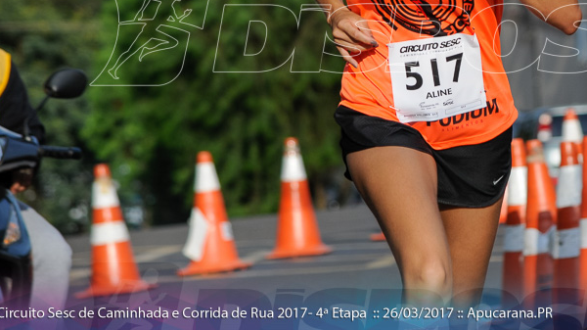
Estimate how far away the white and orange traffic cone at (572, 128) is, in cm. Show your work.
Endpoints: (572, 108), (572, 142)
Physical span ≈ 30.2 cm
Apparent span = 142 − 108 = 34 px
Focal length ≈ 2580 px
Distance = focal length × physical span / apparent span = 2580 × 30.2 / 34 = 2291.6 cm
